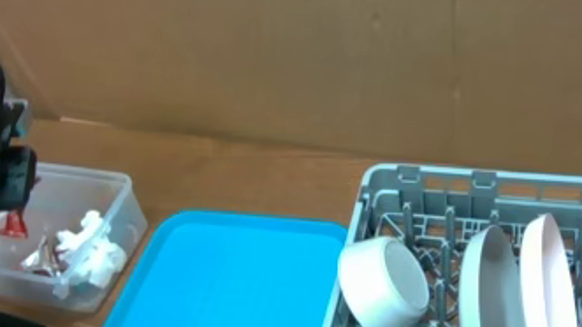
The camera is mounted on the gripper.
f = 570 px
Judging by eye, the spot at <394, 25> is 73 cm from the camera.
Judging by eye, the spot at <16, 62> is 111 cm from the camera.
Judging by eye, the spot at <143, 101> is 104 cm from the camera.
Judging by eye, the spot at <148, 60> is 95 cm from the camera.
Judging by eye, the spot at <512, 125> is 76 cm from the camera.
Judging by eye, the spot at <412, 160> is 88 cm from the camera.
In this image, the depth of the spot at <308, 90> is roughly 86 cm.
Between the spot at <412, 160> and the spot at <148, 60>, the distance is 45 cm.
